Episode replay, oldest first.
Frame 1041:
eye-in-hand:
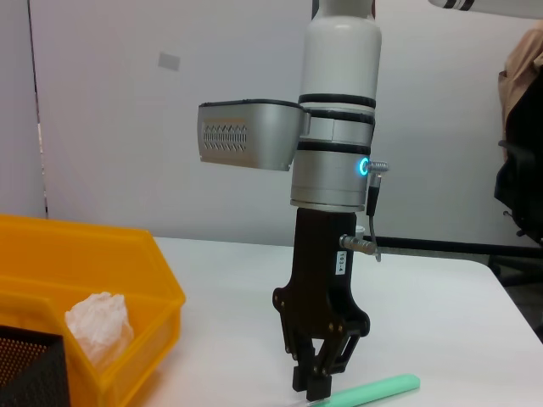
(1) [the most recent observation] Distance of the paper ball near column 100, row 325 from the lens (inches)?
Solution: 16.1 inches
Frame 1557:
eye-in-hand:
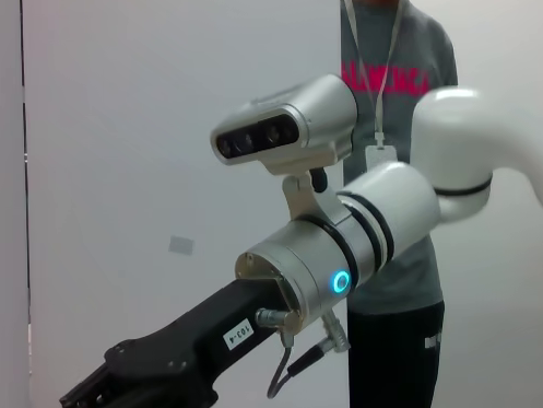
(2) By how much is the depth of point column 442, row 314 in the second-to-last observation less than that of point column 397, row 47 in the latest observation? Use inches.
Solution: 19.9 inches
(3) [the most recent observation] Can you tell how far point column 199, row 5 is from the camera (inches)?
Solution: 32.2 inches
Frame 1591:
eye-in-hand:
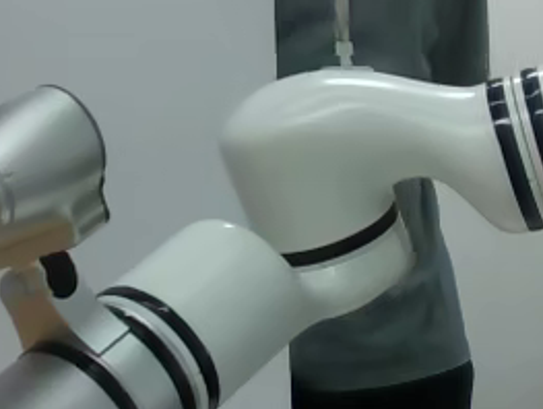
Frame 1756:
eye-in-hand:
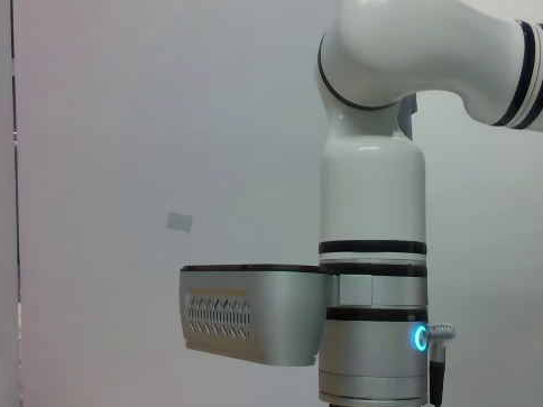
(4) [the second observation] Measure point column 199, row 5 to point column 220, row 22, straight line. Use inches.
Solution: 1.3 inches
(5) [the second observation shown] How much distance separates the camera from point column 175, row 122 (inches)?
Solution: 32.2 inches
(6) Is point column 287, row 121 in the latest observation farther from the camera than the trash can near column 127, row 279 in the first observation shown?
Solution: yes
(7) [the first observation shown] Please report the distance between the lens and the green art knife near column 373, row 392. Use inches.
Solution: 16.7 inches
